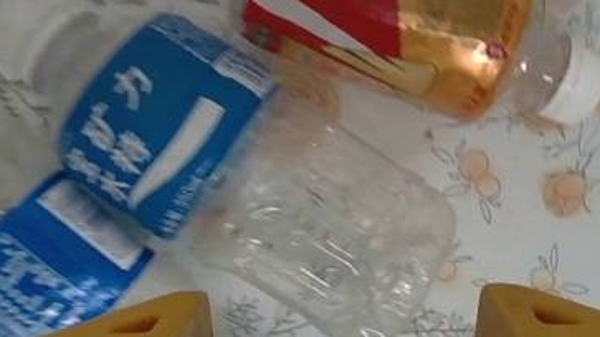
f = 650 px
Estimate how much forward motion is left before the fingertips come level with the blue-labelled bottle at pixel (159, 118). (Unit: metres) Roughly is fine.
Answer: Approx. 0.09 metres
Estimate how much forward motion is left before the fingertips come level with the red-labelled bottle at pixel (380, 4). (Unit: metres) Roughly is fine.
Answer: Approx. 0.13 metres
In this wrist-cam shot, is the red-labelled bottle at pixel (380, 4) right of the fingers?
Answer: Yes
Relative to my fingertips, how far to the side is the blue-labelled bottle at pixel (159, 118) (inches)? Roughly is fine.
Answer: 2 inches to the left
